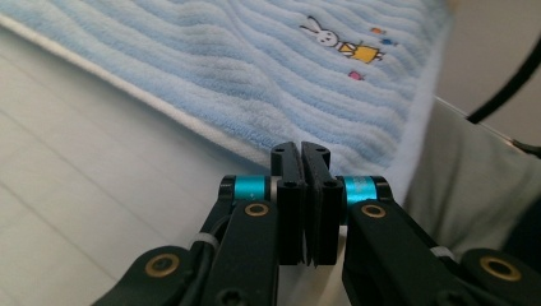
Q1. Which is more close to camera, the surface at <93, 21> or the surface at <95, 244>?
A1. surface at <95, 244>

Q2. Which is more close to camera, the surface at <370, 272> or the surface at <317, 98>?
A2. surface at <370, 272>

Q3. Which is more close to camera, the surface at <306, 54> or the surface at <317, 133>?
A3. surface at <317, 133>

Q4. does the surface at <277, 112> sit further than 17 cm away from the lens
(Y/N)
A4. N

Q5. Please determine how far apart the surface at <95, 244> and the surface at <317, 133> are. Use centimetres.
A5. 10.8

